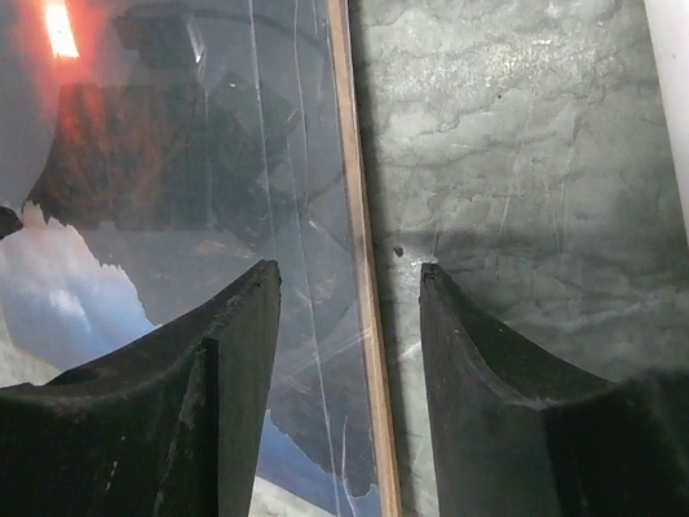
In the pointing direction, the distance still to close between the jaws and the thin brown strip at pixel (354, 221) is 2.0 centimeters.
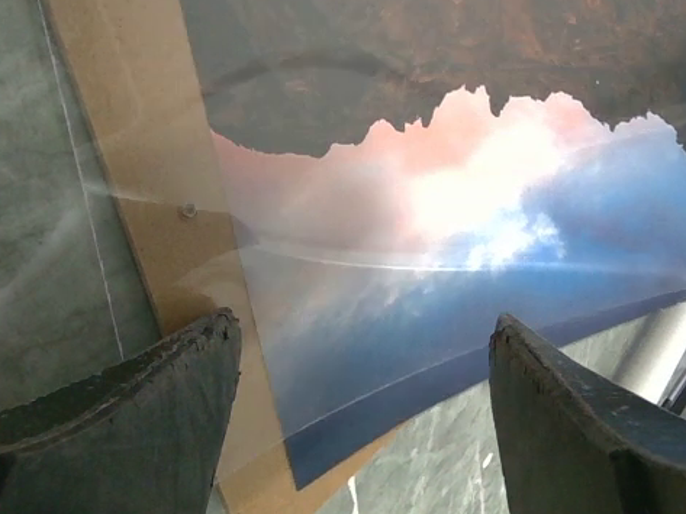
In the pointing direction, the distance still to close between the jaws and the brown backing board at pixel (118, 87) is 2.2 centimeters.
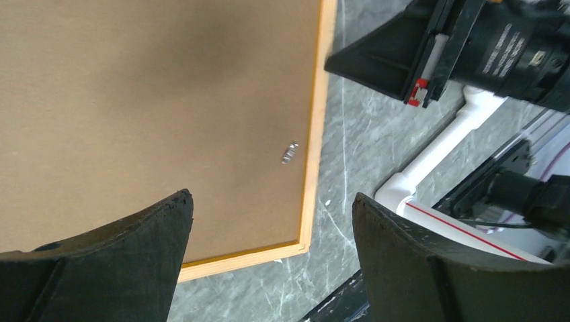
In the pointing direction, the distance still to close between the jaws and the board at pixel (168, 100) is 10.6 centimeters.
